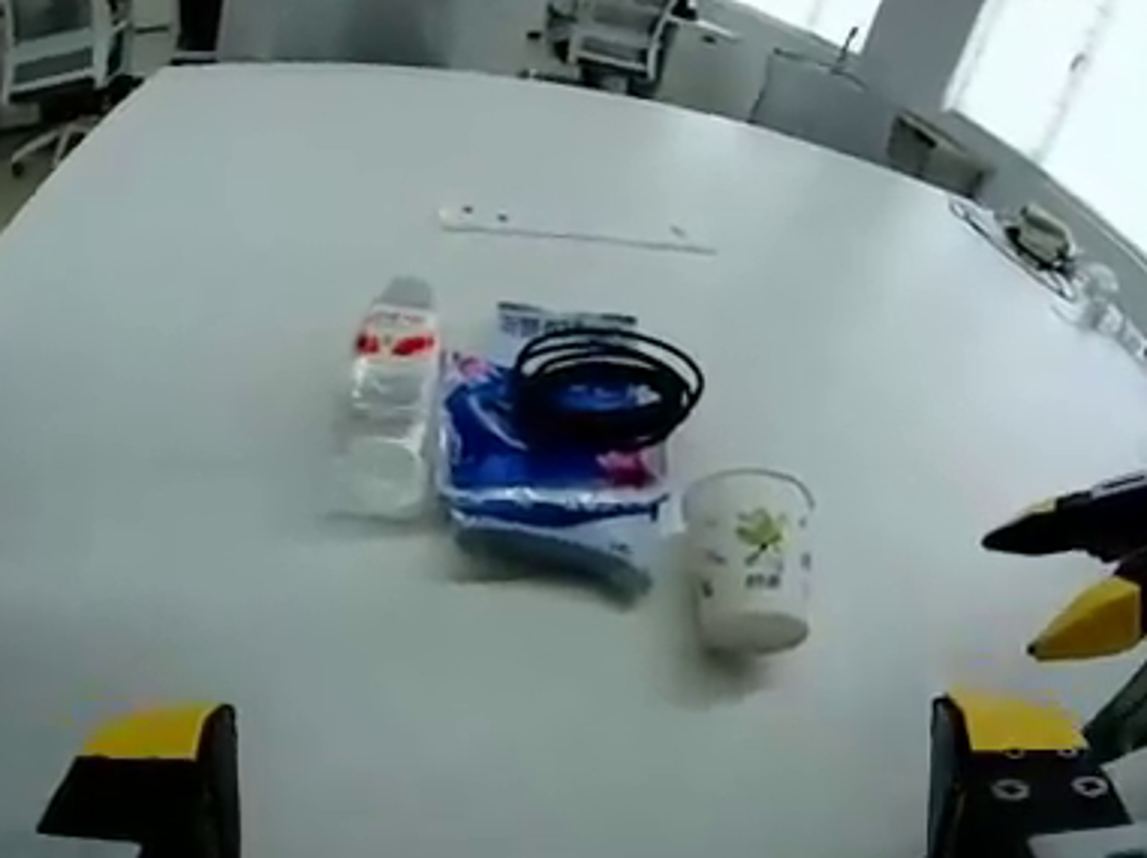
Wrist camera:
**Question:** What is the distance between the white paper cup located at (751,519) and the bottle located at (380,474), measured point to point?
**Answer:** Approximately 7.3 in.

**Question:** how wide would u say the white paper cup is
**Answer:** Approximately 2.4 in.

